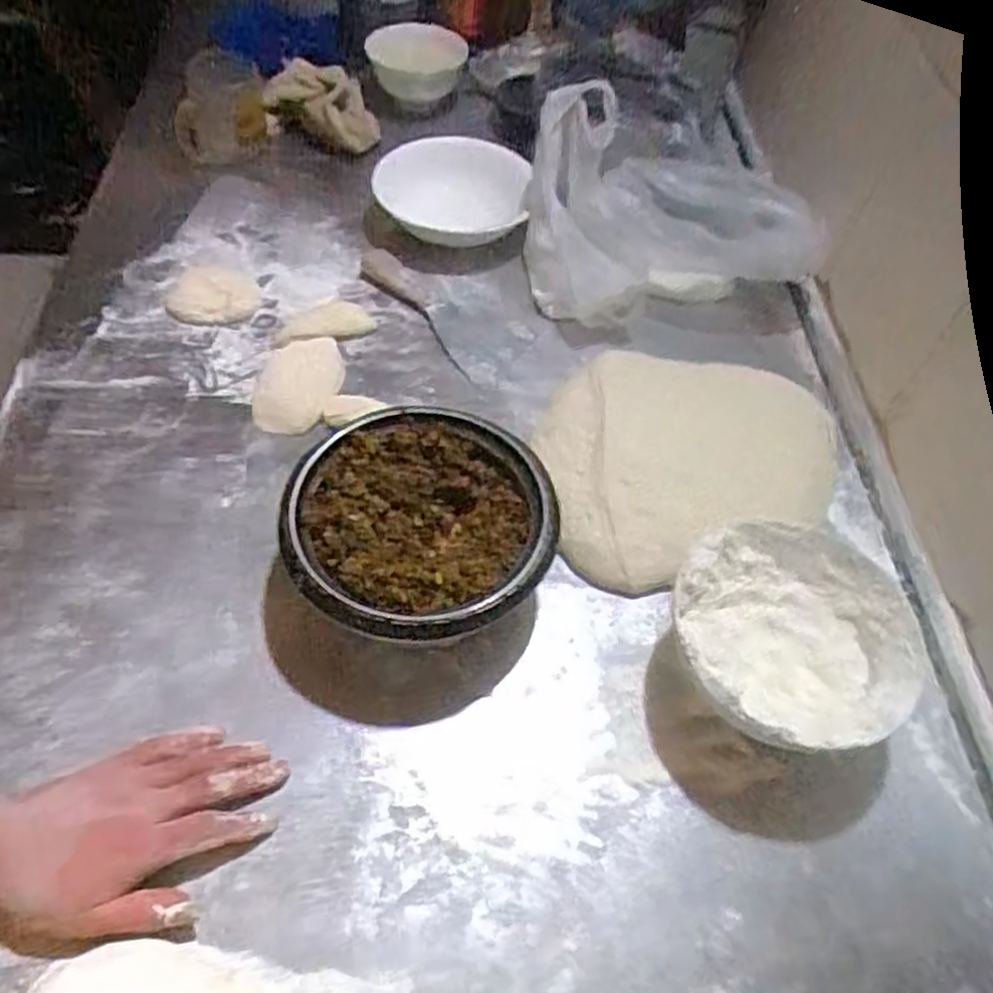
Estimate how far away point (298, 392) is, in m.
0.739
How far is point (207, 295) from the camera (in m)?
0.828
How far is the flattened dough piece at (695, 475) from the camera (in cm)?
71.4
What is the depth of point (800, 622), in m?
0.521
